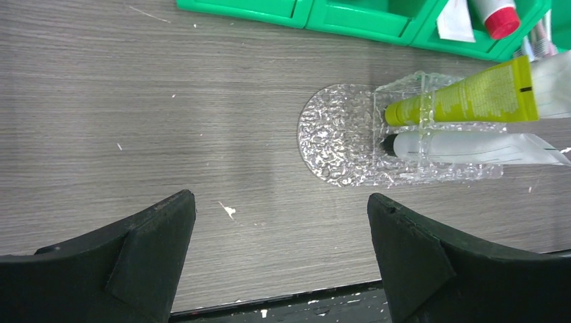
(1) Estimate the distance between the camera and the pale white tube at pixel (552,68). Roughly is fine.
Solution: Its depth is about 21 centimetres.
(2) Straight-line distance, gripper fingertips to the yellow-green tube at pixel (490,97)? Roughly is fine.
Solution: 19 centimetres, roughly.
(3) Which direction and how far sideways to align the fingertips with the pale white tube at pixel (552,68)? Roughly is fine.
Solution: From here, 20 centimetres to the right.
